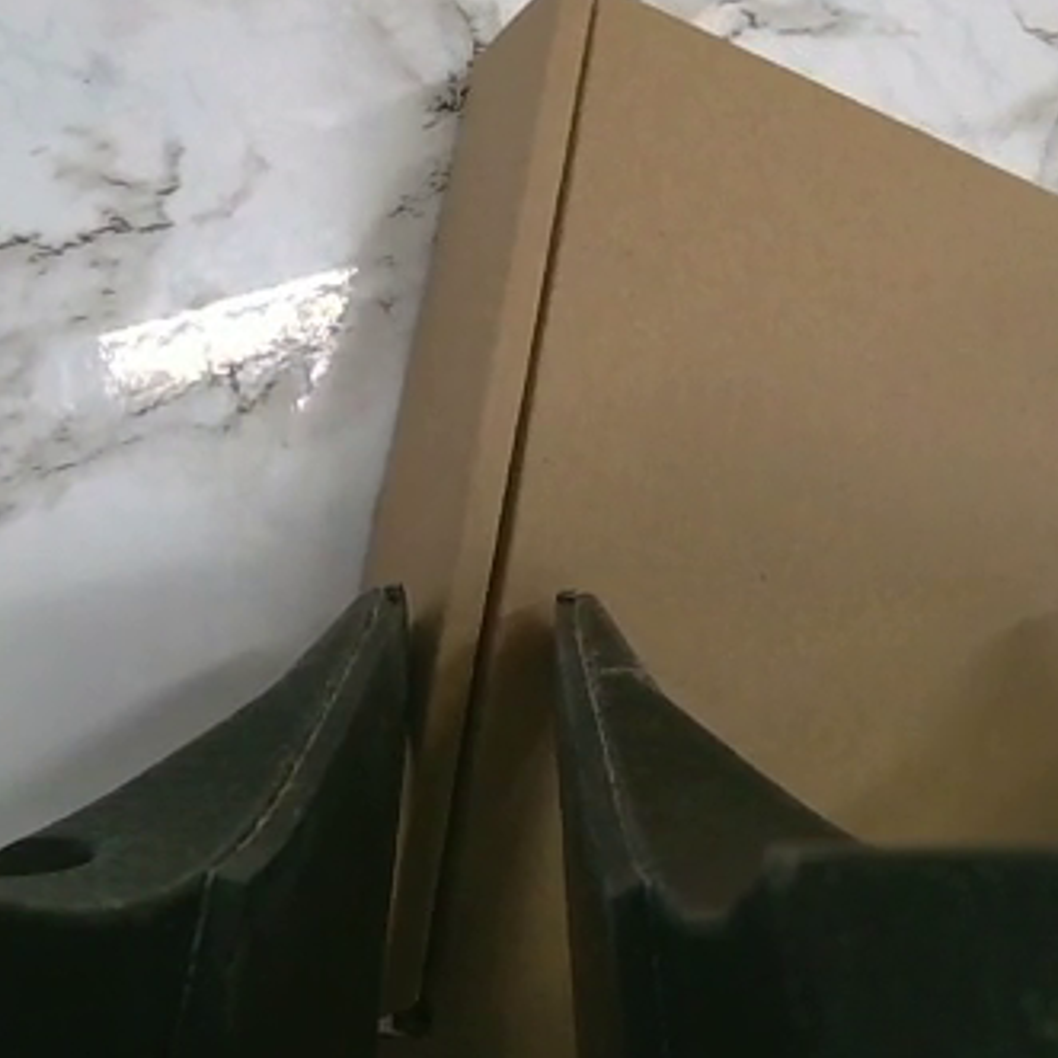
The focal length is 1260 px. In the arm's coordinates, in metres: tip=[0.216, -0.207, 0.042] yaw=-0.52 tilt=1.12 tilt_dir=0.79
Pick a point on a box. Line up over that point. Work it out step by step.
Box: pixel (877, 426)
Spot straight below the gripper: (479, 623)
Gap right in the picture: about 0.061 m
Gap up in the picture: about 0.029 m
Picture right, in the arm's axes = (cos(yaw), sin(yaw)) = (cos(-0.52), sin(-0.52)) = (0.868, -0.497)
Picture up, in the arm's axes = (-sin(yaw), cos(yaw)) = (0.497, 0.868)
Move = gap right * picture right + gap up * picture up = 0.061 * (0.868, -0.497) + 0.029 * (0.497, 0.868) = (0.067, -0.005) m
New position = tip + move = (0.216, -0.207) + (0.067, -0.005) = (0.283, -0.212) m
Distance to move = sqrt(0.067^2 + (-0.005)^2) = 0.067 m
Lined up before the move (within 0.02 m)? 0.067 >= 0.02, so no
